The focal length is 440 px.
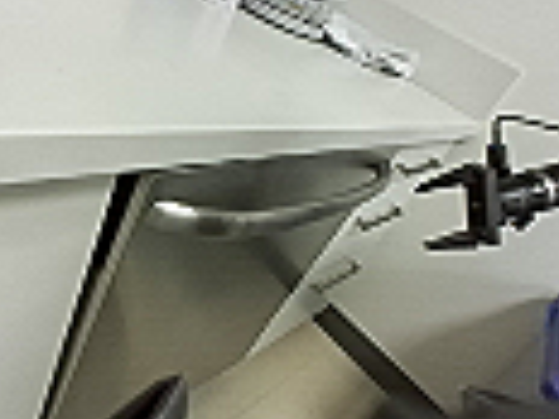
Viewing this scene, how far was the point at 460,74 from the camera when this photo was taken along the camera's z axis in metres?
1.230

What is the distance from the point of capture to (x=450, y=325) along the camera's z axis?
4.376 ft

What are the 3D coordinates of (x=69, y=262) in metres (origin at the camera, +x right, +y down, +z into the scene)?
(-0.208, 0.053, 0.419)

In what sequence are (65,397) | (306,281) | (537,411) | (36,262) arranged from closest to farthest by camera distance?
(537,411)
(36,262)
(65,397)
(306,281)

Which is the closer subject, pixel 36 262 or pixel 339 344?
pixel 36 262

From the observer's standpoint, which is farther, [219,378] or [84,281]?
[219,378]

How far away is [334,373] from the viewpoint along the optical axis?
145.9 centimetres

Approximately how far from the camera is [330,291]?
1.531m

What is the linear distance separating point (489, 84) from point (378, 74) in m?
0.303

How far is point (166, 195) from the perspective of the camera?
418 millimetres

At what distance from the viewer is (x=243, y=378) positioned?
127.9cm

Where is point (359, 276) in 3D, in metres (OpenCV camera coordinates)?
(0.259, 0.223, 1.472)

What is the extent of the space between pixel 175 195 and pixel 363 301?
1159 millimetres

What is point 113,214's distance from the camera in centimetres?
42.6

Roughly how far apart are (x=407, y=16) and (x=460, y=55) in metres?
0.191

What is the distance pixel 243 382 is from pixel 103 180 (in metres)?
1.030

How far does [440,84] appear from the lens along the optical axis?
1258mm

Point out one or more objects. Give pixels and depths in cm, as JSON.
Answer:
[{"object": "drawer pulls", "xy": [378, 214], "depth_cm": 115.6}]
